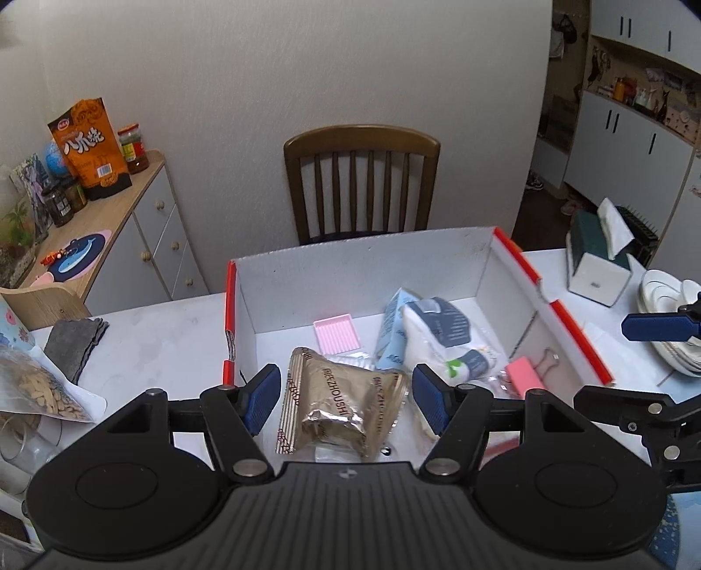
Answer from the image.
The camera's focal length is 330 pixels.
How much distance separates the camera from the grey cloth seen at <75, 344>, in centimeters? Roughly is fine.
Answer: 33
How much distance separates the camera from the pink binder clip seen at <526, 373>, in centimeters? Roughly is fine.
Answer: 28
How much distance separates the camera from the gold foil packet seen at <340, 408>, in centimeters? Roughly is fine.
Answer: 22
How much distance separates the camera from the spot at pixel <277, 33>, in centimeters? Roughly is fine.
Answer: 65
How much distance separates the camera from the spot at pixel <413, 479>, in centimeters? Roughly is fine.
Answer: 6
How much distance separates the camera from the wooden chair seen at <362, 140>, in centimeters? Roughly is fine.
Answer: 88
